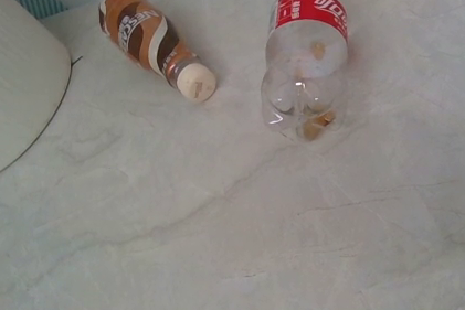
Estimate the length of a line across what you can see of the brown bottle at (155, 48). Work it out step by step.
Actual size ≈ 4.6 cm
Edge pixels: (141, 64), (174, 29)
Apparent size = √((174 − 141)² + (64 − 29)²) = 48 px
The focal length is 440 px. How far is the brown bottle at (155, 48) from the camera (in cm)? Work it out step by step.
Depth = focal length × actual size / apparent size = 440 × 4.6 / 48 = 42.2 cm
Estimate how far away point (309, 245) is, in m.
0.295
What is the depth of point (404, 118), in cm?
30.6
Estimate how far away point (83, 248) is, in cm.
38.9
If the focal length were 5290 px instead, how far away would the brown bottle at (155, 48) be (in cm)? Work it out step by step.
Depth = focal length × actual size / apparent size = 5290 × 4.6 / 48 = 507.0 cm
